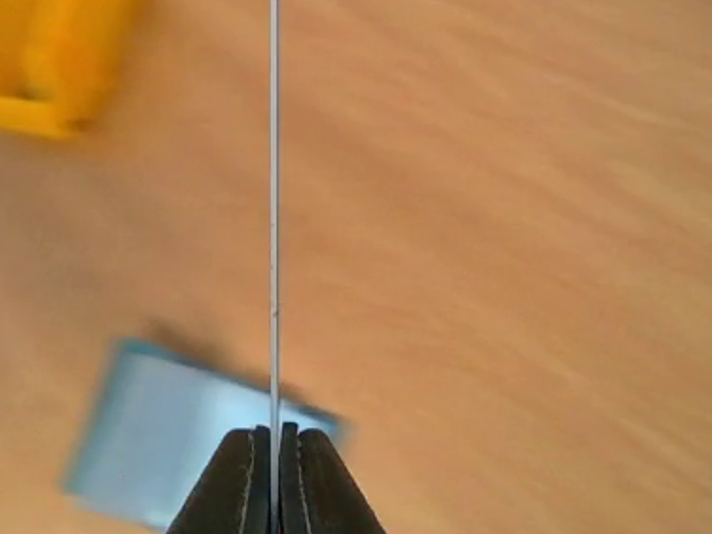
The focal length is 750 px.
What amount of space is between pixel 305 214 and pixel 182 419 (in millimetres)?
150

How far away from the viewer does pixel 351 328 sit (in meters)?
0.457

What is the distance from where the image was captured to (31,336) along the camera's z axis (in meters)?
0.533

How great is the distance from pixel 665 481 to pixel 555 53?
245mm

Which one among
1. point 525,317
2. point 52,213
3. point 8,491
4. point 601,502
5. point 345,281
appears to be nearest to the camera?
point 601,502

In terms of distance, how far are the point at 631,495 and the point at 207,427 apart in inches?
9.26

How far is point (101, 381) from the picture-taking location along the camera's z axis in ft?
1.653

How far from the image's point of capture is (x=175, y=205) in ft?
1.705

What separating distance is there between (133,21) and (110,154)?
0.117m

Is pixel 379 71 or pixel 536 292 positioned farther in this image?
pixel 379 71

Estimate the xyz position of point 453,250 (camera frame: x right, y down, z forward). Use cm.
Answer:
(5.6, -1.0, 44.9)

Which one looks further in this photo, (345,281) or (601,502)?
(345,281)

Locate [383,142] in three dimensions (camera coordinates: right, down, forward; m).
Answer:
(0.017, -0.080, 0.480)

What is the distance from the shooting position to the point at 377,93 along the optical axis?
1.606 feet

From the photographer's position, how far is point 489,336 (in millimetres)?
430

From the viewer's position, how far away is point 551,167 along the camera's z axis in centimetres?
44.2

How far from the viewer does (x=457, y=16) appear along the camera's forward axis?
1.590 ft

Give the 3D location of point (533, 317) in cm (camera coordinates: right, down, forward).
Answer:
(9.6, 2.7, 42.6)

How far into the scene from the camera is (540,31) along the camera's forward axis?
0.464m

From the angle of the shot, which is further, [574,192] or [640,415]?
[574,192]

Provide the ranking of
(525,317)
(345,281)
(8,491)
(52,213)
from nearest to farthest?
(525,317)
(345,281)
(8,491)
(52,213)

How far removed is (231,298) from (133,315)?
0.077m

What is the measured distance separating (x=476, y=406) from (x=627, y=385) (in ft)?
0.254
